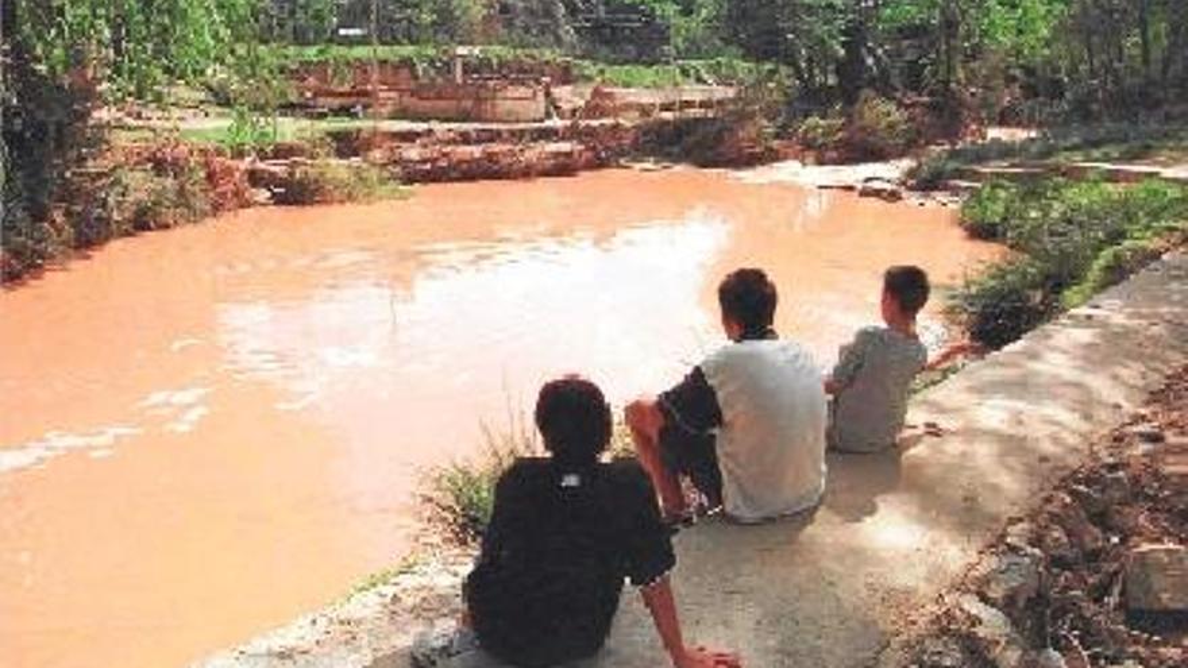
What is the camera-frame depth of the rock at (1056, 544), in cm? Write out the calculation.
Opposite edges: (1036, 545), (1080, 545)
Actual size across the view ≈ 17.3 cm
Apparent size = 1080 - 1036 = 44 px
Focal length ≈ 1370 px
Distance from the camera = focal length × actual size / apparent size = 1370 × 17.3 / 44 = 538.7 cm
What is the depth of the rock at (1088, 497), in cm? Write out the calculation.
Opposite edges: (1071, 486), (1104, 511)
Actual size across the view ≈ 17.2 cm
Apparent size = √((1104 - 1071)² + (511 - 486)²) = 41 px
Distance from the camera = focal length × actual size / apparent size = 1370 × 17.2 / 41 = 574.7 cm
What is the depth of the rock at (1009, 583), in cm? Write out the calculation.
Opposite edges: (979, 579), (1041, 579)
Actual size across the view ≈ 22.3 cm
Apparent size = 1041 - 979 = 62 px
Distance from the camera = focal length × actual size / apparent size = 1370 × 22.3 / 62 = 492.8 cm
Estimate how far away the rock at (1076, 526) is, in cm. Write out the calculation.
Opposite edges: (1059, 494), (1102, 546)
Actual size across the view ≈ 27.4 cm
Apparent size = √((1102 - 1059)² + (546 - 494)²) = 67 px
Distance from the camera = focal length × actual size / apparent size = 1370 × 27.4 / 67 = 560.3 cm
